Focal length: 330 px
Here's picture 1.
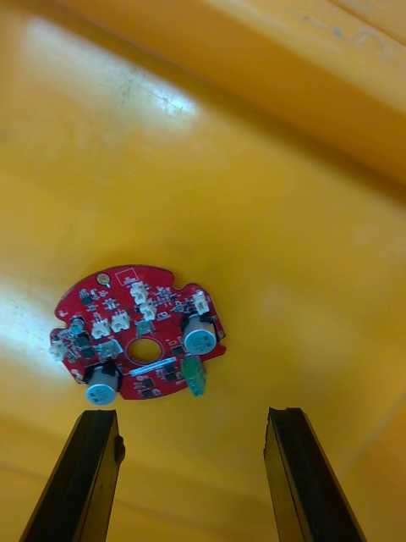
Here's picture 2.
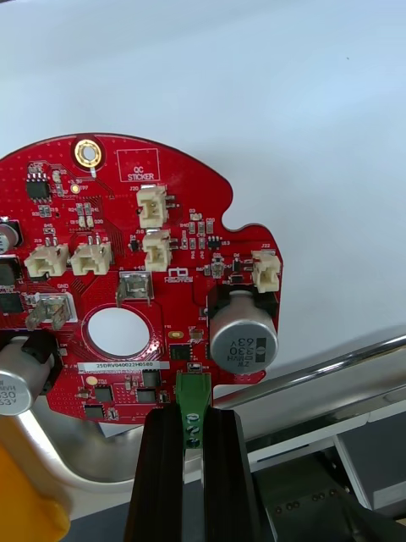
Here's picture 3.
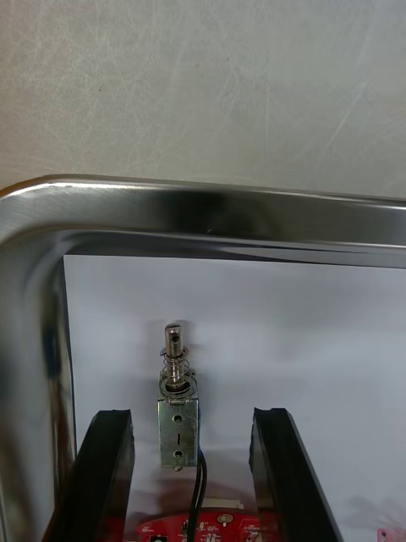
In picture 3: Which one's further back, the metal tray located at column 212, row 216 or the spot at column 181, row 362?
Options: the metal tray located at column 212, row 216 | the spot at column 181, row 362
the spot at column 181, row 362

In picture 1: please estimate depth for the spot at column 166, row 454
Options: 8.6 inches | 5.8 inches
8.6 inches

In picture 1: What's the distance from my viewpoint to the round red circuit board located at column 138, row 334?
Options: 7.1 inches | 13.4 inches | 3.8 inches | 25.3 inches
7.1 inches

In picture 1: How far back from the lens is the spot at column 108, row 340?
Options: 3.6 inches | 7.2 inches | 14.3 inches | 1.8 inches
7.2 inches

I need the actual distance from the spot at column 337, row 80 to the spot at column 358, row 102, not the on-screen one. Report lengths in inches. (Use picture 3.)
0.4 inches

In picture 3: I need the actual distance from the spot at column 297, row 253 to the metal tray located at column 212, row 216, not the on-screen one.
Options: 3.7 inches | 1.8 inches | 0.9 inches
1.8 inches

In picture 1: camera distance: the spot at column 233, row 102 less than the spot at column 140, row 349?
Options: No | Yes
Yes

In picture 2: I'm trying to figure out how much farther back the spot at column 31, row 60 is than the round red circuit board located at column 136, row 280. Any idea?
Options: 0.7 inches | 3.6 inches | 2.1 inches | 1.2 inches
1.2 inches

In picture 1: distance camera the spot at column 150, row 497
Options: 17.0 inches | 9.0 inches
9.0 inches

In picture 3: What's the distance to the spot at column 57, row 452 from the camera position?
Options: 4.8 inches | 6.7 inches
4.8 inches

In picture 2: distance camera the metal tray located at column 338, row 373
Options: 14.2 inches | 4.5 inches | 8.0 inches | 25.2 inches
8.0 inches

